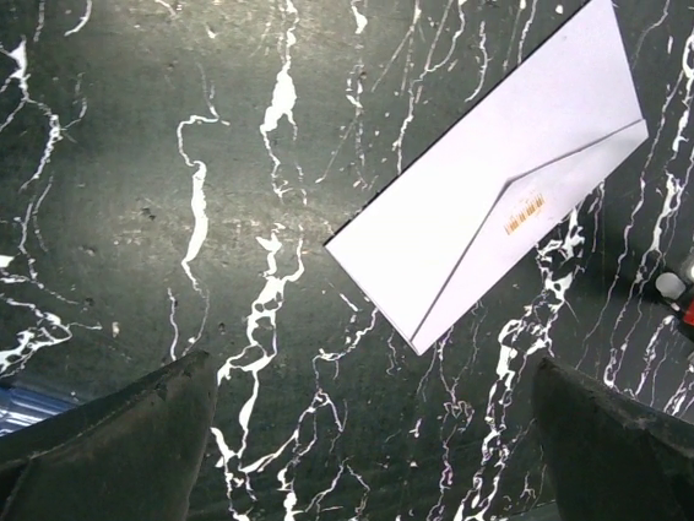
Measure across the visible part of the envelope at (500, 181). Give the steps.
Actual size ≈ 22.0 cm
Edges: (372, 300), (628, 64)
Apparent size = √((628 − 372)² + (300 − 64)²) = 348 px
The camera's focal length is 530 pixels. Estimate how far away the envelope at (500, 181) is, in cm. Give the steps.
Distance from the camera = focal length × actual size / apparent size = 530 × 22.0 / 348 = 33.5 cm
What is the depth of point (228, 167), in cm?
24.7
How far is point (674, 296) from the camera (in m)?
0.433
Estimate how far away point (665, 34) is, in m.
0.338
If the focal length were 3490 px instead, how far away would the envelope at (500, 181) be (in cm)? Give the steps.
Distance from the camera = focal length × actual size / apparent size = 3490 × 22.0 / 348 = 220.6 cm
